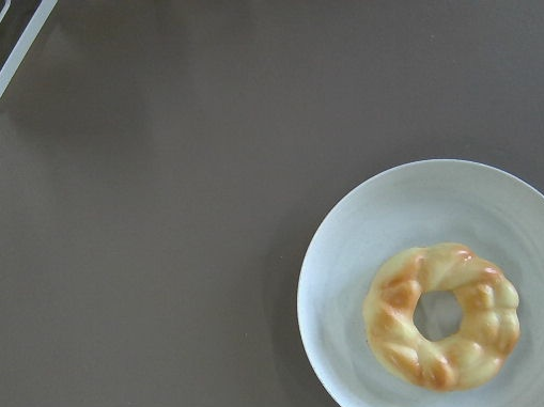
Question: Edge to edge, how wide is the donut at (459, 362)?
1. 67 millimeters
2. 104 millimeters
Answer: 2

